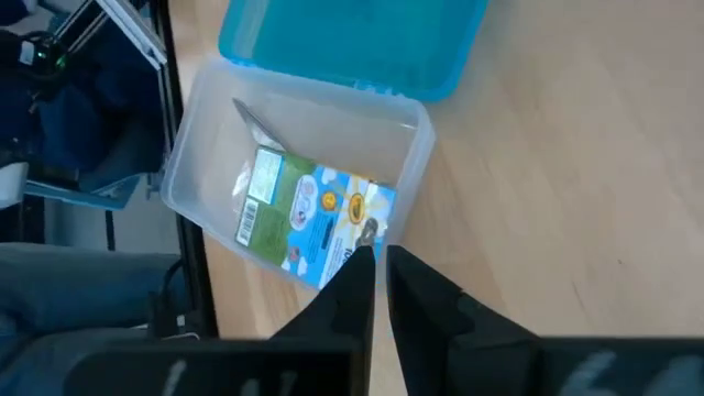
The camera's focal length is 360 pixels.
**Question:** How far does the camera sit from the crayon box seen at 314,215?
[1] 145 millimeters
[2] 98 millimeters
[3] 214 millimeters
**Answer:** [3] 214 millimeters

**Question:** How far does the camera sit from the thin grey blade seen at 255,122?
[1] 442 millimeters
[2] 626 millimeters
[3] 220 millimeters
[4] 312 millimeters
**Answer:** [4] 312 millimeters

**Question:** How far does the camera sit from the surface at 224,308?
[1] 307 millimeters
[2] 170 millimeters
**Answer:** [1] 307 millimeters

